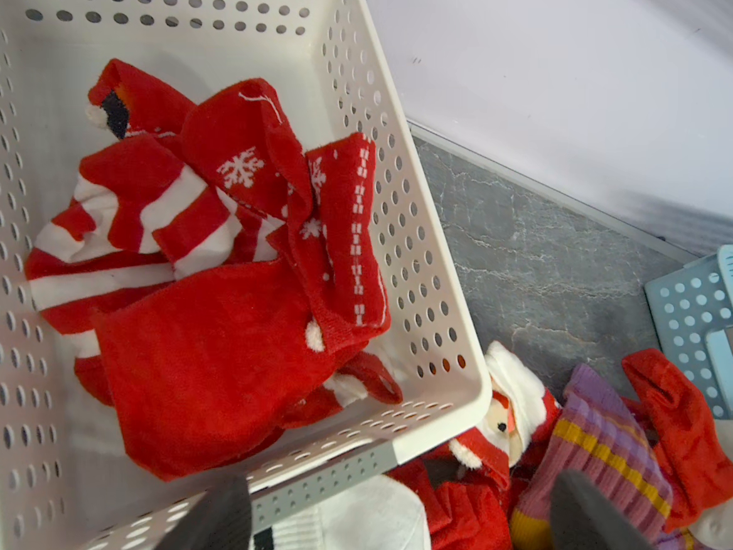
Operator: Which vertical way does the arm shift, in its camera's picture, to aim straight at the white basket at pixel (75, 513)?
Robot: Down.
Operator: Homework: in the wrist camera image, how far above or below the gripper axis is the white snowflake at pixel (238, 171)?
Robot: Up by 2.8 centimetres.
Operator: Is the Santa sock at pixel (707, 479) less than 50 centimetres away from the gripper tips or not?
Robot: Yes.
